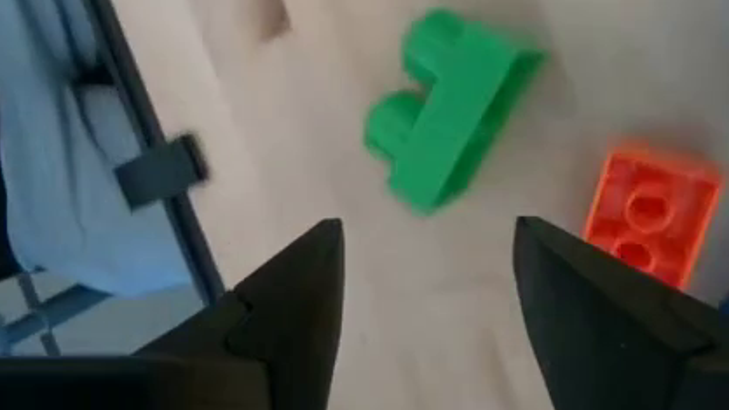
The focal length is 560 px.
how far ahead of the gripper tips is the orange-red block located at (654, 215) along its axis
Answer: I'd say 5.3 centimetres.
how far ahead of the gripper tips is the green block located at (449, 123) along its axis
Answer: I'd say 7.2 centimetres.
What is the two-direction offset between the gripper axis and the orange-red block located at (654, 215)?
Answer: Go 7.3 centimetres right and 2.3 centimetres down.
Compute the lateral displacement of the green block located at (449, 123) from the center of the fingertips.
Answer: Looks like 1.3 centimetres right.
